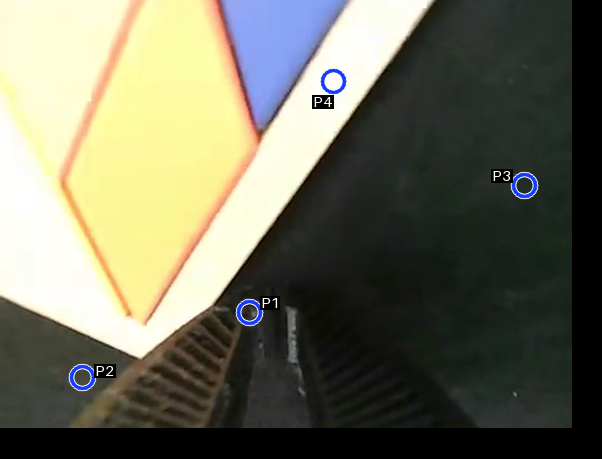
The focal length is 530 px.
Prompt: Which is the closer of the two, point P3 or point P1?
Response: point P3

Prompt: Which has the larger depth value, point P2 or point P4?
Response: point P2

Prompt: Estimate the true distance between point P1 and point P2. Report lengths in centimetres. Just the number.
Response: 5.1

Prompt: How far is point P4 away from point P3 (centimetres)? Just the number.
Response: 4.0

